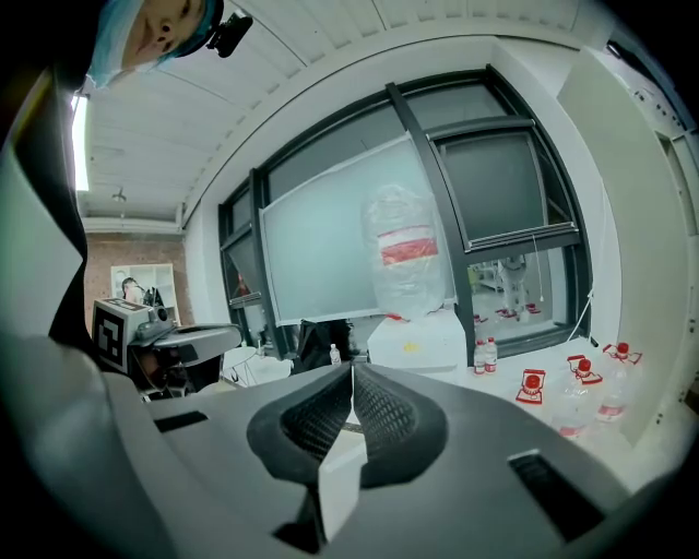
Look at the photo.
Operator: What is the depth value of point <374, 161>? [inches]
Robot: 48.6 in
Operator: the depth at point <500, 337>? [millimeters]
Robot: 1021 mm
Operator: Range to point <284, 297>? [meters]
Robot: 1.727 m
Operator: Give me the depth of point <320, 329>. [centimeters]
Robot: 135.9 cm
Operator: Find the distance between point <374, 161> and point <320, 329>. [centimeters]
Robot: 152.4 cm
